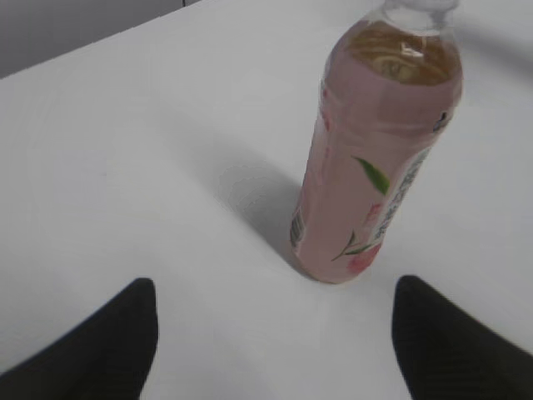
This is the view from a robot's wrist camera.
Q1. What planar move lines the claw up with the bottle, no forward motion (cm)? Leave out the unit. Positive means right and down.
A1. 4.9, -1.8

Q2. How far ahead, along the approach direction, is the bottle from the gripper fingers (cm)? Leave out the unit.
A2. 8.7

